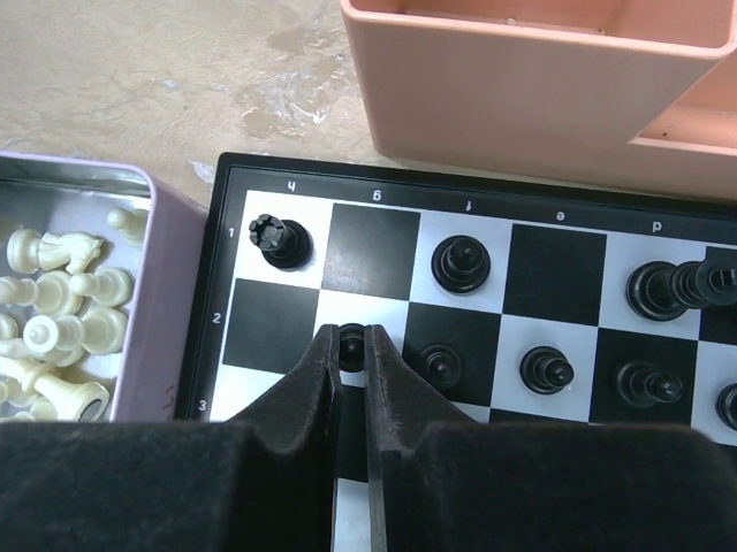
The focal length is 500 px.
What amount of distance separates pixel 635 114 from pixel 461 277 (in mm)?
68

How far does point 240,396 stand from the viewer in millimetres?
175

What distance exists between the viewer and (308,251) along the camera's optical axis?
177 millimetres

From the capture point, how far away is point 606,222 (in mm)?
170

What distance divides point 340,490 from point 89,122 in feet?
0.598

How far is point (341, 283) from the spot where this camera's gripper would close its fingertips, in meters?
0.031

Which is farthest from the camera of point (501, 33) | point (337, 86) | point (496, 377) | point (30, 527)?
point (337, 86)

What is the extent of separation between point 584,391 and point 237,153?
0.148m

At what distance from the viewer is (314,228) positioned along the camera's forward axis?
18.0 centimetres

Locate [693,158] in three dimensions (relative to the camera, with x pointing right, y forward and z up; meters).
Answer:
(0.096, 0.148, 0.035)

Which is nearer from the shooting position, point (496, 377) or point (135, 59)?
point (496, 377)

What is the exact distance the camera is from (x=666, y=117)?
6.96 inches

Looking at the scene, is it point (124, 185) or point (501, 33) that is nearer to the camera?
point (501, 33)

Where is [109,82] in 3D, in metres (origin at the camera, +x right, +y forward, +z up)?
(-0.111, 0.213, 0.083)

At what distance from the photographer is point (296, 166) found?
0.602 feet

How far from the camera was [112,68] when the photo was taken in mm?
213

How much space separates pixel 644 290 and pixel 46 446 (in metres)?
0.167

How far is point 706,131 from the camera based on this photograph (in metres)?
0.175

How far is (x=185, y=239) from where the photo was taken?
0.172 m

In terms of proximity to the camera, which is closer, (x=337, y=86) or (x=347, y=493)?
(x=347, y=493)

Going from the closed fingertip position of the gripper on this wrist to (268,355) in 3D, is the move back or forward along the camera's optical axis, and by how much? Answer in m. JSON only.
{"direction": "forward", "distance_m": 0.026}

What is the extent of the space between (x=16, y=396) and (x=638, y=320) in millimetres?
225

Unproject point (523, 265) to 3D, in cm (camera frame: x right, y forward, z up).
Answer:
(5.2, 17.1, 0.4)

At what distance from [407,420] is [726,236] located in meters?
0.146

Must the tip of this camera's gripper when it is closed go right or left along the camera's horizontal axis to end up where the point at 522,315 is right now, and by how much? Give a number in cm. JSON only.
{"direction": "right", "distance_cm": 5.6}

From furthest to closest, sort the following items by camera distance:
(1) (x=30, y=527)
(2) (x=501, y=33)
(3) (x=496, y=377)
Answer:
(3) (x=496, y=377) > (2) (x=501, y=33) > (1) (x=30, y=527)

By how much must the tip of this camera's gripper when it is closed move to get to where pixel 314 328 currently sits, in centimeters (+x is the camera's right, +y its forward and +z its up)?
(-1.4, 2.6, -0.1)
